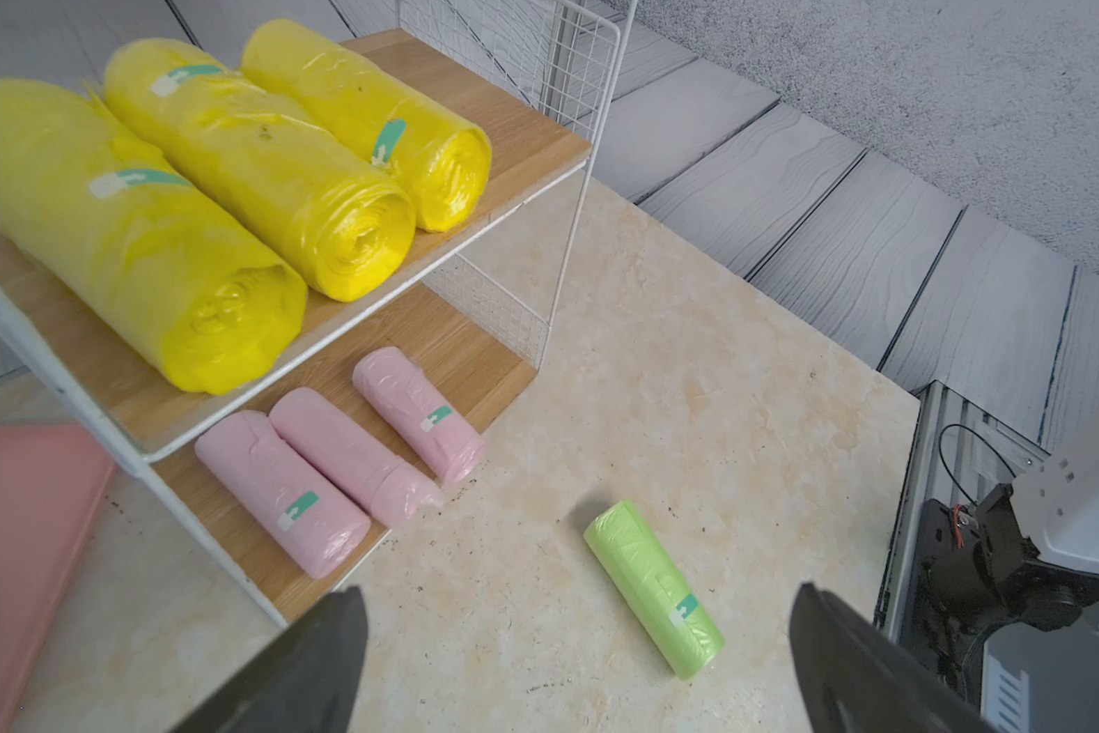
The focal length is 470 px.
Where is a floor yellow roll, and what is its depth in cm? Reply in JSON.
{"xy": [72, 185], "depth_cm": 15.6}
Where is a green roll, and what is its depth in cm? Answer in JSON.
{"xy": [648, 580], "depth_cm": 37.2}
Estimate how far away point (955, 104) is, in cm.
52.0
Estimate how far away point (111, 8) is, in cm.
34.1
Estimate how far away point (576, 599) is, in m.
0.390
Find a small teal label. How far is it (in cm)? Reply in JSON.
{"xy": [393, 130], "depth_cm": 21.6}
